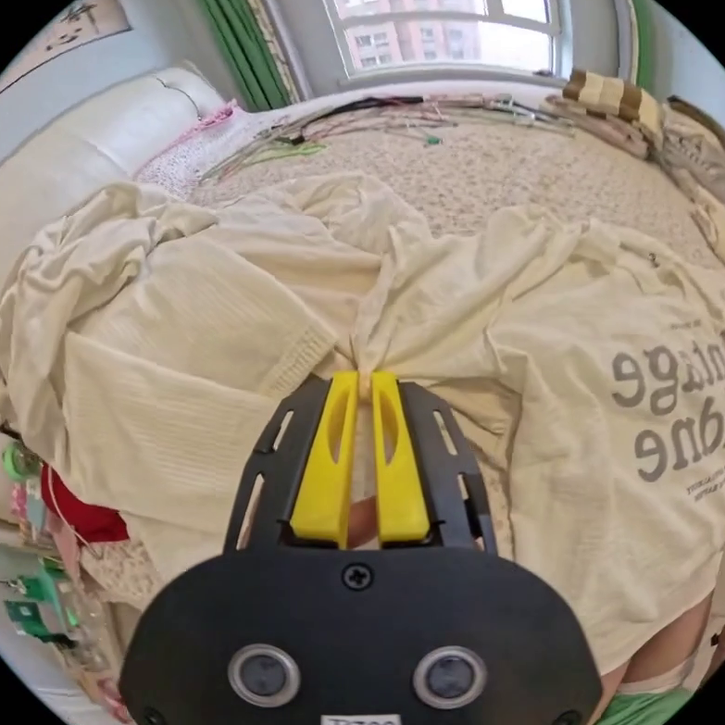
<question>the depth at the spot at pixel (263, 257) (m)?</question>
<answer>0.21 m</answer>
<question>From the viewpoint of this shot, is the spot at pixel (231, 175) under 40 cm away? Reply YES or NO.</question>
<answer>NO</answer>
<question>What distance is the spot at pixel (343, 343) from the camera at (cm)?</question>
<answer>19 cm</answer>
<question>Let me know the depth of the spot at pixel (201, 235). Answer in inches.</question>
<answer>8 in</answer>
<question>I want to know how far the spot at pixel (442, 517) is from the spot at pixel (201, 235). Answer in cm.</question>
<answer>29 cm</answer>
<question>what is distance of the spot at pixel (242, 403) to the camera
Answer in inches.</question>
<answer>7 in</answer>
